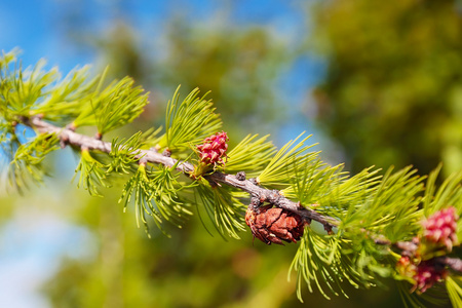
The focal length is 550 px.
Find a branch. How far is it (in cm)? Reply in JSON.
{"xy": [185, 168], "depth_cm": 22.5}
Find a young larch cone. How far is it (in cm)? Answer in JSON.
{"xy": [274, 225], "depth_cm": 20.4}
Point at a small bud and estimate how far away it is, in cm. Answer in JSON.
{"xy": [443, 228], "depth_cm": 18.0}
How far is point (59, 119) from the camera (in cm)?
28.6
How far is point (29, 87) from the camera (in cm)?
27.2
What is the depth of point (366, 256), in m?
0.20
